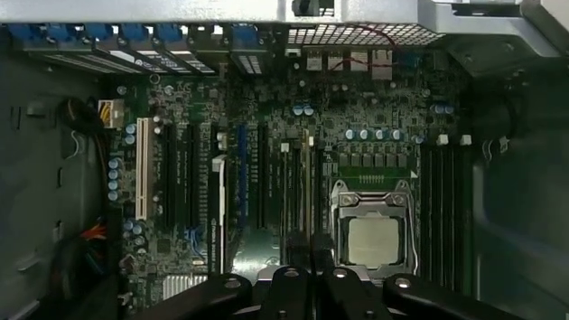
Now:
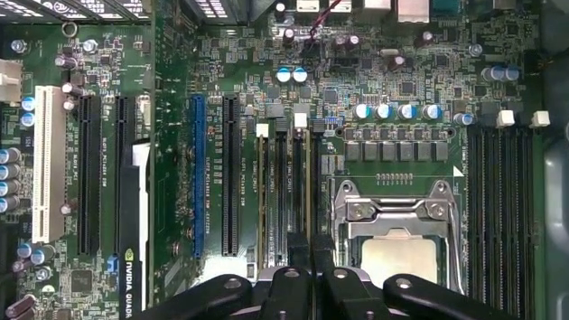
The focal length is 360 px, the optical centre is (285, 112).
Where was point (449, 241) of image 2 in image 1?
[407, 220]
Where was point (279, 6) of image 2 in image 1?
[295, 65]
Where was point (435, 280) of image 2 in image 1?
[397, 247]
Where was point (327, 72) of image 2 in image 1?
[326, 108]
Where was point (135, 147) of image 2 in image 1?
[214, 160]
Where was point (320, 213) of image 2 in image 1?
[321, 202]
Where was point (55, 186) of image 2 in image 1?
[149, 183]
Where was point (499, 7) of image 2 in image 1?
[438, 68]
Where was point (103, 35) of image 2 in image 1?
[177, 82]
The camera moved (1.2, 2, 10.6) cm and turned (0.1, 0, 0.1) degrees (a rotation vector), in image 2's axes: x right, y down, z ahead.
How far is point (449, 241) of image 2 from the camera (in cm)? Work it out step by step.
In image 1: (407, 220)
Lens distortion: small
Without the rotation = (407, 220) rotated by (-0.1, 0, -0.1) degrees = (407, 220)
Shift in x = 407 − 449 = -42 px
Pixels from centre = 407 − 285 = 122 px
Depth = (focal length × move right − pixels from centre × move ahead) / shift = (360 × 1.2 − 122 × 10.6) / (-42) = (432 − 1293.2) / (-42) = -861.2 / (-42) = 20.5 cm
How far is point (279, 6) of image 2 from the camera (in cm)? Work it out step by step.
In image 1: (295, 65)
Lens distortion: small
Without the rotation = (295, 65) rotated by (-0.1, 0, -0.1) degrees = (295, 66)
Shift in y = 66 − 6 = 60 px
Pixels from centre = 66 − 112 = -46 px
Depth = (focal length × move down − pixels from centre × move ahead) / shift = (360 × 2 − (-46) × 10.6) / 60 = (720 − (-487.6)) / 60 = 1207.6 / 60 = 20.1 cm
